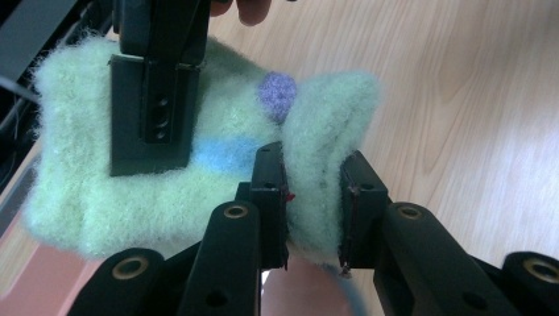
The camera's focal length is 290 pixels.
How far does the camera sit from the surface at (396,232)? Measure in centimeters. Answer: 6.5 centimeters
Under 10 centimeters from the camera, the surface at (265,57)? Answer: No
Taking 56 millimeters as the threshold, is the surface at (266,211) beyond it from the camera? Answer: Yes
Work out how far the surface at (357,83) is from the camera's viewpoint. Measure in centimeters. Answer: 8.1 centimeters
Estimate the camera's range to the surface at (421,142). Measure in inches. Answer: 8.2 inches
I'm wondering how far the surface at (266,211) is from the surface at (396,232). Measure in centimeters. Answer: 3.1 centimeters
